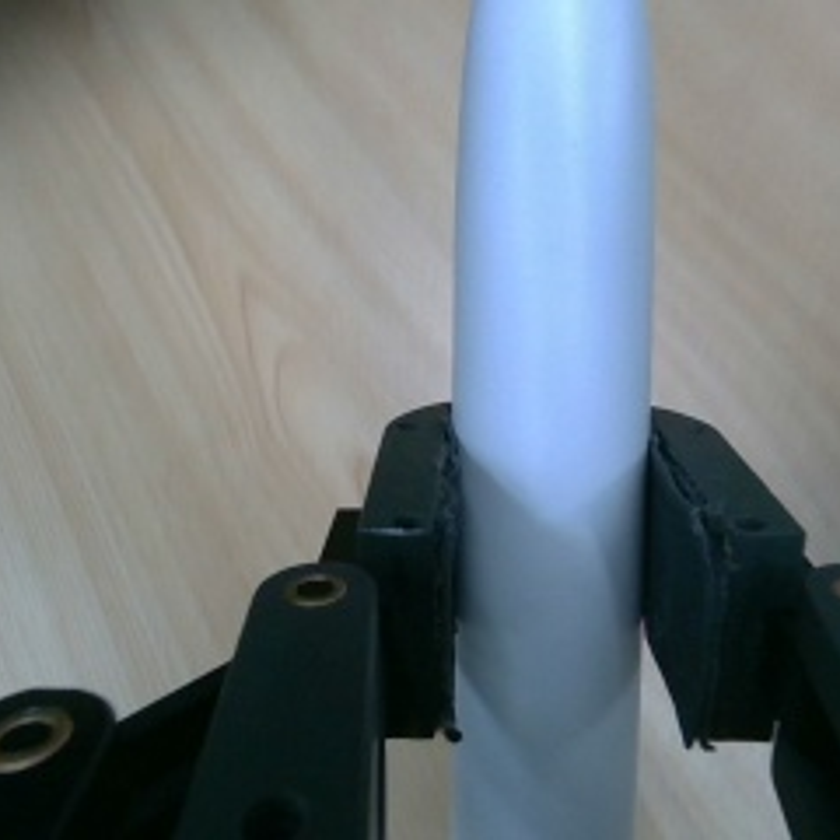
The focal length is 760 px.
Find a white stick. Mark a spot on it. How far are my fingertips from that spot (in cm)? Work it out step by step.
Where the fingertips would meet: pixel (538, 463), depth ≈ 11.2 cm
White stick: pixel (558, 110), depth ≈ 8.3 cm
Ahead = object depth − fingertip depth = 8.3 − 11.2 = -2.9 cm
Right of the fingertips ≈ 0.0 cm
Down from the fingertips ≈ -4.0 cm
Straight-line distance = √(ahead² + right² + down²) = √((-2.9)² + 0.0² + (-4.0)²) = 4.9 cm
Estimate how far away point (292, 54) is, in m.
0.268
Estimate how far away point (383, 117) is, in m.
0.252
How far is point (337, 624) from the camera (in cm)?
6.4
